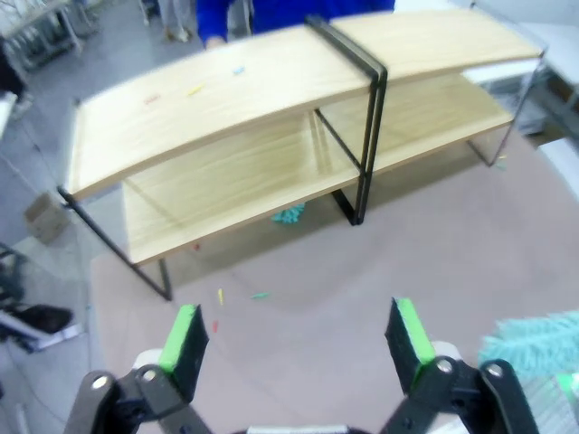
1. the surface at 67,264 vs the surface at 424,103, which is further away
surface at 67,264
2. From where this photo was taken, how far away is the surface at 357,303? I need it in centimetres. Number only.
58
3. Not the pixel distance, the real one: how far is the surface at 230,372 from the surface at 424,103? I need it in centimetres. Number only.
65
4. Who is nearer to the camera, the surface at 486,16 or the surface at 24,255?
surface at 486,16
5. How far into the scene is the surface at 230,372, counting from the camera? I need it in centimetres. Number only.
54
